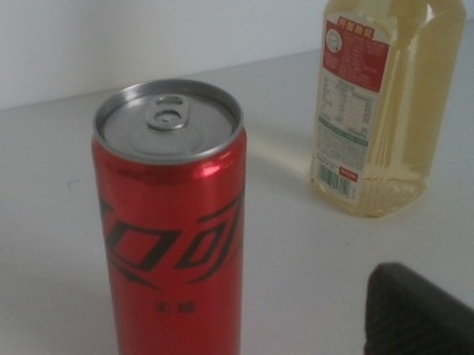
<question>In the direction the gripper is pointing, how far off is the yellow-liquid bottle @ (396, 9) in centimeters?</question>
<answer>24.4 cm</answer>
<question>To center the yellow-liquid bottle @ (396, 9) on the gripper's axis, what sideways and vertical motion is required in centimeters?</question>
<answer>12.4 cm to the right / 2.0 cm up</answer>
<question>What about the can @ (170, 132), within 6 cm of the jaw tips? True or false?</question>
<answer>false</answer>
